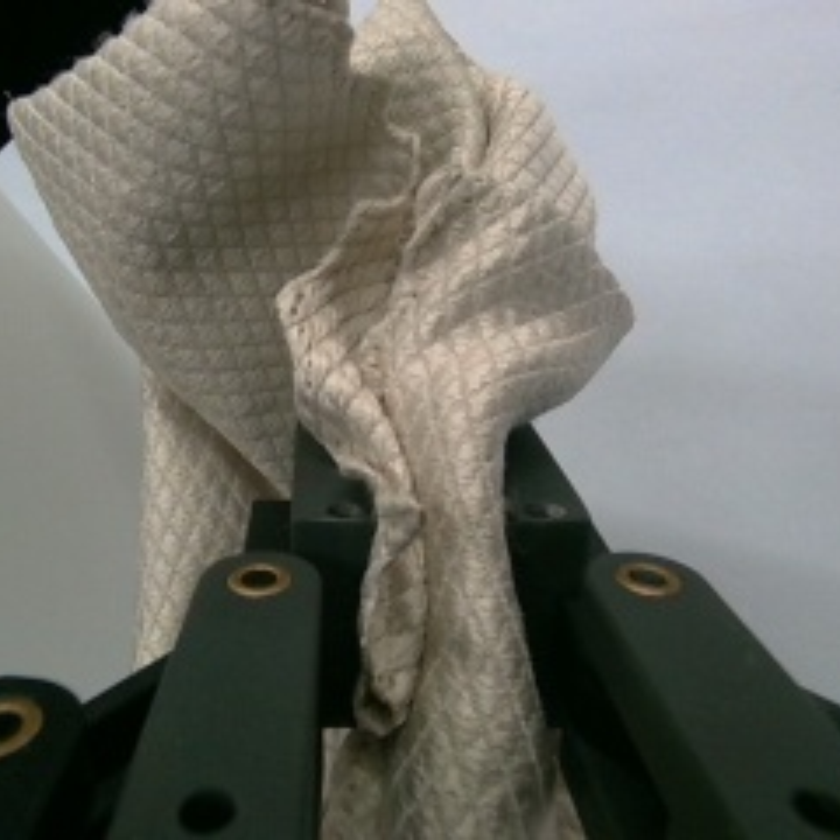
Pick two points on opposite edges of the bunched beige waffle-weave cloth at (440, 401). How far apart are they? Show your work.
Physical span ~ 6.6 cm
Edges: (150, 473), (602, 362)
Span in pixels = sqrt((602 - 150)**2 + (473 - 362)**2) = 465 px
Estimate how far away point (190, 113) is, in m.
0.083
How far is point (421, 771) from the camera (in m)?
0.076
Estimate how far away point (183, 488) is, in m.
0.111
